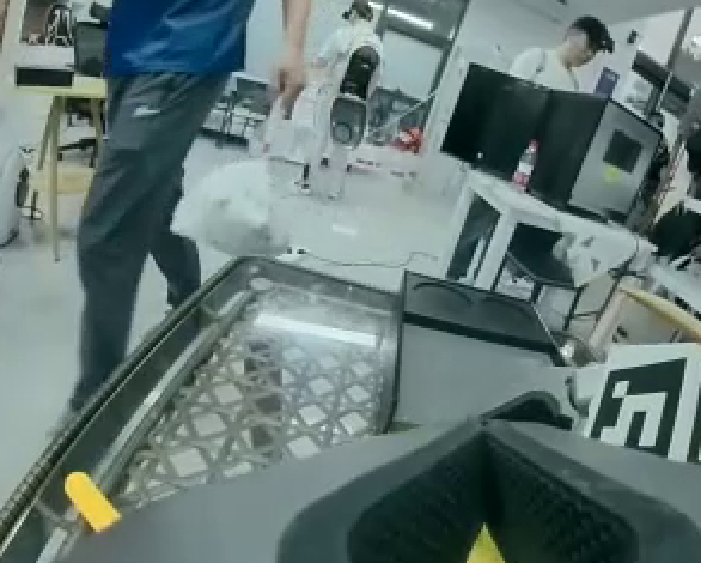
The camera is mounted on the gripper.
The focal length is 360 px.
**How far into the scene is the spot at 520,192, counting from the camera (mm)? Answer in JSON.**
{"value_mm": 1360}

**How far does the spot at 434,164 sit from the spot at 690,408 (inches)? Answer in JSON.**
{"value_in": 167.6}

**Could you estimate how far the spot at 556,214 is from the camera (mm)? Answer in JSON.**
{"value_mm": 1181}

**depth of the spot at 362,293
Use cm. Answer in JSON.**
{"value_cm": 57.7}

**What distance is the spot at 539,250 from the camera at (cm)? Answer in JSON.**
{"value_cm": 168.7}

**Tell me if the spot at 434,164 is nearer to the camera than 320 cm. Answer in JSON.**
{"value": false}

